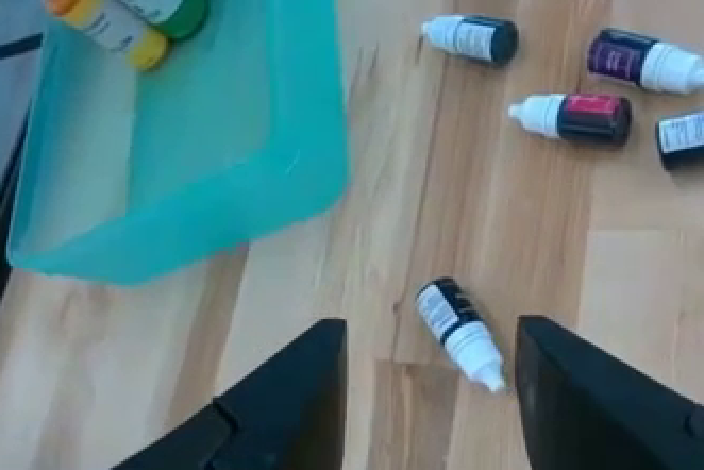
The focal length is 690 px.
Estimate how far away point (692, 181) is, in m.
0.25
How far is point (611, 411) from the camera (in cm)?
7.3
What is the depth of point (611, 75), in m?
0.27
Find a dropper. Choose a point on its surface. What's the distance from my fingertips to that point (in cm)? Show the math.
Where the fingertips would meet: at (436, 352), depth ~ 11.0 cm
Dropper: at (458, 330), depth ~ 26.0 cm
Ahead = object depth - fingertip depth = 26.0 - 11.0 = 15.0 cm
Right of the fingertips ~ 2.2 cm
Down from the fingertips ~ 1.8 cm
Total distance = sqrt(ahead**2 + right**2 + down**2) = sqrt(15.0**2 + 2.2**2 + 1.8**2) = 15.3 cm
